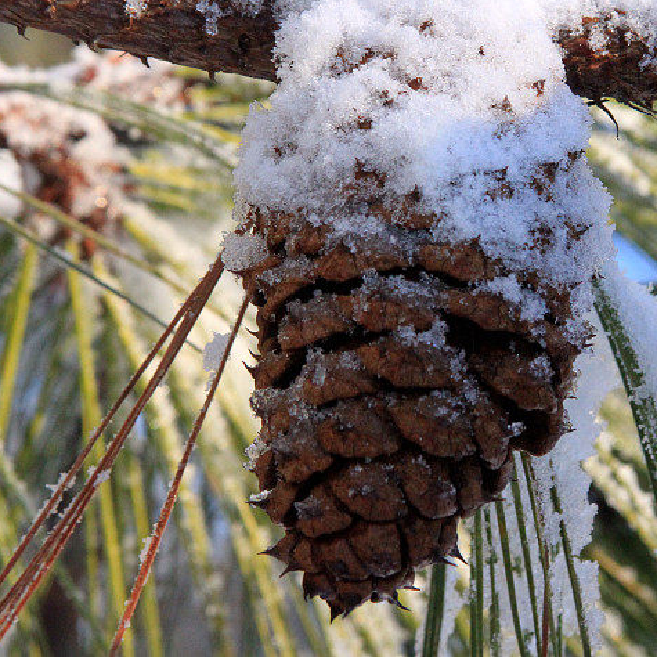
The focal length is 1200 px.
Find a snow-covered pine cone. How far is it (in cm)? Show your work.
Position in the image: (396, 389)
Edges: (342, 613), (433, 223)
Size in the image = √((433 - 342)² + (613 - 223)²) = 400 px
Real size ≈ 8.0 cm
Depth = focal length · real size / size in the image = 1200 · 8.0 / 400 = 24.0 cm
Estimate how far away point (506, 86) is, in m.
0.255
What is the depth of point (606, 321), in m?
0.274
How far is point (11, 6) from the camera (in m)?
0.279
